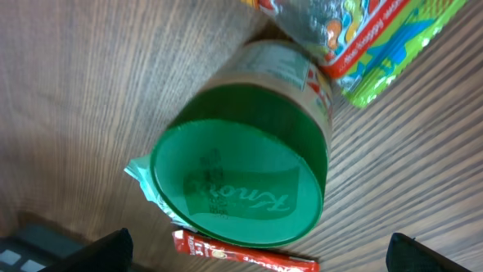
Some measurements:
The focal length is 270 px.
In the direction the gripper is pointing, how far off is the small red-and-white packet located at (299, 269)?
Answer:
11.6 cm
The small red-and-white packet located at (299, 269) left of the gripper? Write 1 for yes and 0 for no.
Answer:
0
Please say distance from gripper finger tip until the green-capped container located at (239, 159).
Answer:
3.3 cm
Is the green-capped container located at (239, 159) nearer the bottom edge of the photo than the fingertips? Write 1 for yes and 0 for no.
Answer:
0
